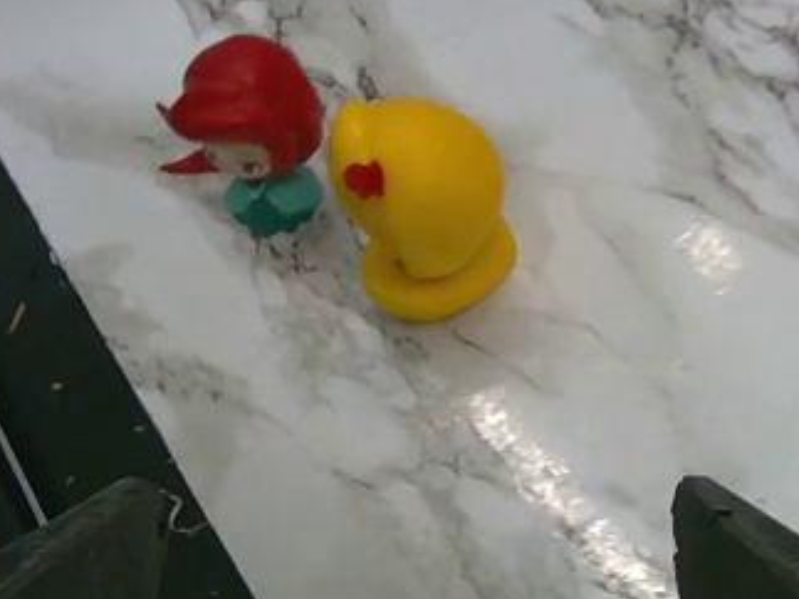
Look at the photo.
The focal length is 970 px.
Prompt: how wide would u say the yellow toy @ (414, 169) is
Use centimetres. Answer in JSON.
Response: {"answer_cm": 3.3}

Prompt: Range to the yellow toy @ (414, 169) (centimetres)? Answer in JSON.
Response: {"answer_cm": 20.3}

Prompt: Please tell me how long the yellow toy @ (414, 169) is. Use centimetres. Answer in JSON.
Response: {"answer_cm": 5.2}

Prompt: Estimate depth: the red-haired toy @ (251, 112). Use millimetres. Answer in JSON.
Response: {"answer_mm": 224}

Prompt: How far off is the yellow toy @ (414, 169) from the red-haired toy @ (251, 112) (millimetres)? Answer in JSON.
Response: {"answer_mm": 47}

